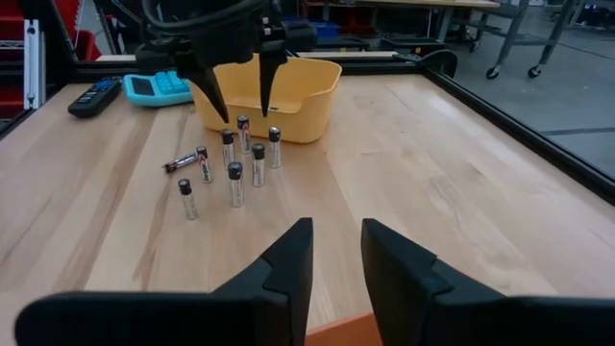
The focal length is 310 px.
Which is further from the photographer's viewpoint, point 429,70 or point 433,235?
point 429,70

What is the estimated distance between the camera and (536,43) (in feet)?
9.667

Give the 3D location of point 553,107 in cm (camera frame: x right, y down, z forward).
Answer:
(194.5, -54.2, 246.8)

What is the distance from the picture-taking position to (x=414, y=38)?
2440 mm

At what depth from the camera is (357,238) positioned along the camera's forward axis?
0.951ft

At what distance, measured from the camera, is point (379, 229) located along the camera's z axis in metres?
0.093

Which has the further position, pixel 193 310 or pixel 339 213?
pixel 339 213

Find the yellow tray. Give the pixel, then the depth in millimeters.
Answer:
(288, 91), 530 millimeters

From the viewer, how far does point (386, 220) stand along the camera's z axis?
310 millimetres

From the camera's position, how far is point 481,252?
282 millimetres

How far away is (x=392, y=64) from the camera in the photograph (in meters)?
0.673

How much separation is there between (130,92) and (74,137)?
0.104 m

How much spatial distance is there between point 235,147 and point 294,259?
0.354m

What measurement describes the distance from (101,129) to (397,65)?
563 millimetres

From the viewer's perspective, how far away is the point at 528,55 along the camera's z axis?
3476 millimetres

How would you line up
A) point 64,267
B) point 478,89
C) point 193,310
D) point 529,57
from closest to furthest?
point 193,310, point 64,267, point 478,89, point 529,57

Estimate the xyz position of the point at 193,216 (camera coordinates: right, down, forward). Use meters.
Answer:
(-0.112, 0.040, 0.298)

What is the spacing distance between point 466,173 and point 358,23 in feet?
9.609
